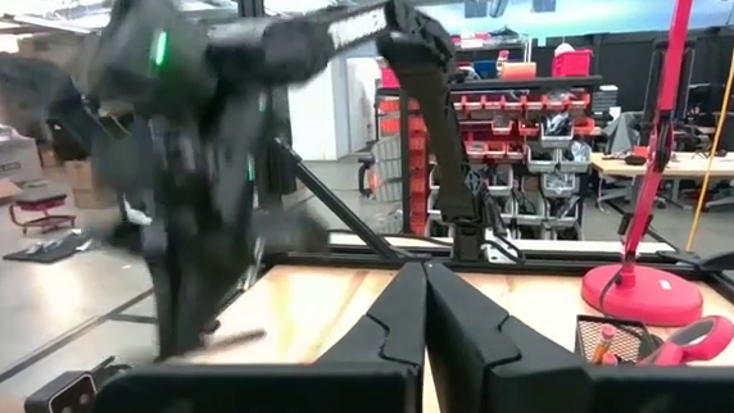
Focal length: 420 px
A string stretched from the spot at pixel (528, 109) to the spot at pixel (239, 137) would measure 1.91m.
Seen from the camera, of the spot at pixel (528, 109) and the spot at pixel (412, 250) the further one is the spot at pixel (528, 109).
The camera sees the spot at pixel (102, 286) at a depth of 2.57m.
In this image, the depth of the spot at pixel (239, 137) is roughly 0.30m.
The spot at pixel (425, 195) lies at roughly 2.46m from the camera.
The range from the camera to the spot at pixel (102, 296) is 2.44m.
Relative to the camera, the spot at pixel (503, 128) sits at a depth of 2.04m.
